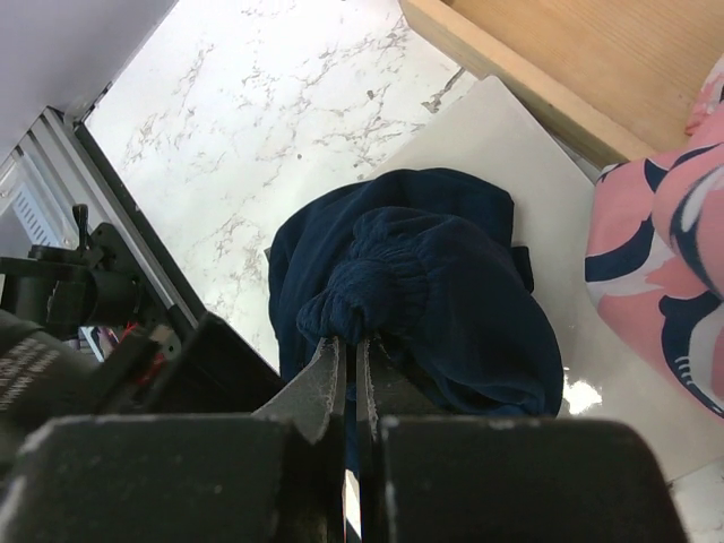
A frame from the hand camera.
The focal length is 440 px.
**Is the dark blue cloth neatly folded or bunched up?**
Bunched up

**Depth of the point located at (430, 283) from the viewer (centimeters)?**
I'd say 14.3 cm.

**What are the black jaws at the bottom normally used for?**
Gripping and picking up objects

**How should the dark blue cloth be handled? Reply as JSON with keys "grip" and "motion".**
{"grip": "pinch a fold of the fabric firmly", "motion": "lift slowly so it doesn't snag or slip"}

